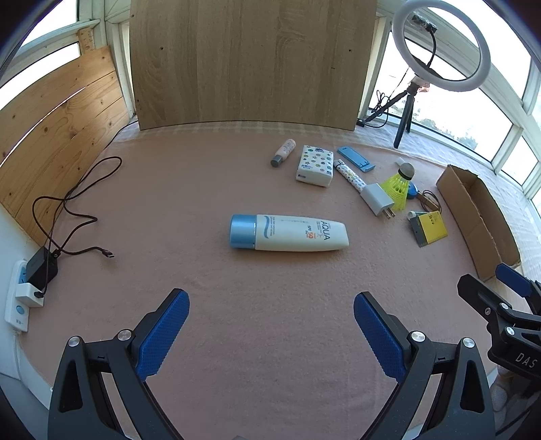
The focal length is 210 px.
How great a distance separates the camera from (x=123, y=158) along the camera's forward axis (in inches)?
14.73

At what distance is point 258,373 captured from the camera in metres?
0.182

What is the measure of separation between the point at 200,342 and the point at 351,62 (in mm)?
609

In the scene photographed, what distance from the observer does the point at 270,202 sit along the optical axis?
31.5 cm

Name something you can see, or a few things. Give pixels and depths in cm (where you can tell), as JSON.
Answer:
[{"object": "wooden board", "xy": [250, 64], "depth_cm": 36.4}, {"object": "blue cap", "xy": [243, 232], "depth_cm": 24.7}, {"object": "wall adapter", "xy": [41, 267]}, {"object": "open cardboard box", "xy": [477, 217]}, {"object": "patterned white box", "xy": [315, 165], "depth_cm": 32.9}, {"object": "dark cable", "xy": [66, 199]}]

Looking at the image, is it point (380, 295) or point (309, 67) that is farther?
point (309, 67)

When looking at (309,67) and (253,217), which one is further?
(309,67)

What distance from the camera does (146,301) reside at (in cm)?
21.4

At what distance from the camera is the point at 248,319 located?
0.217m

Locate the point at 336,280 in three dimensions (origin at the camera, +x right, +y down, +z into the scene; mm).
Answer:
(83, 64, 250)

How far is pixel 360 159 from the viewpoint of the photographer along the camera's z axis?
1.311 ft

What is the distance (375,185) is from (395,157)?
0.663 ft

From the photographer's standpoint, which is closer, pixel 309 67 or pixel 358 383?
pixel 358 383

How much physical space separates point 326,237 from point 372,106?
20.27 inches

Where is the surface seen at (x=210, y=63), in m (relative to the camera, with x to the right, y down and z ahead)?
(-0.142, -0.384, 0.352)

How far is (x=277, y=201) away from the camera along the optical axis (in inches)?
12.53

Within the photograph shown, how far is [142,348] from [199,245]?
8.50 inches

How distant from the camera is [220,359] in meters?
0.188
